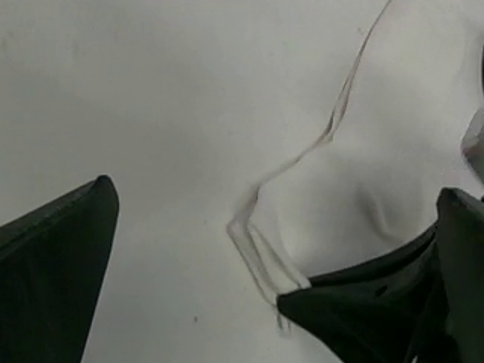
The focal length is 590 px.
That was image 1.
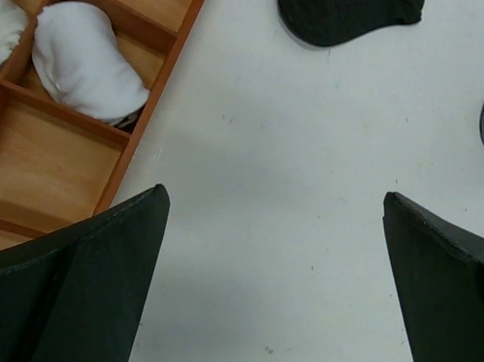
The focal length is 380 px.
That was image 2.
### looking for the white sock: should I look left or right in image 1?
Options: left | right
right

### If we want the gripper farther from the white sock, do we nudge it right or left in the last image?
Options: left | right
right

